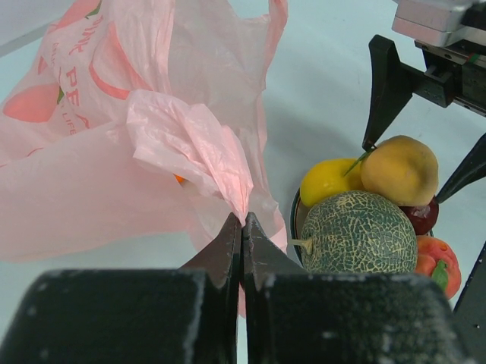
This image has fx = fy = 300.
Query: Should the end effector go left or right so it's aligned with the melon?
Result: Right
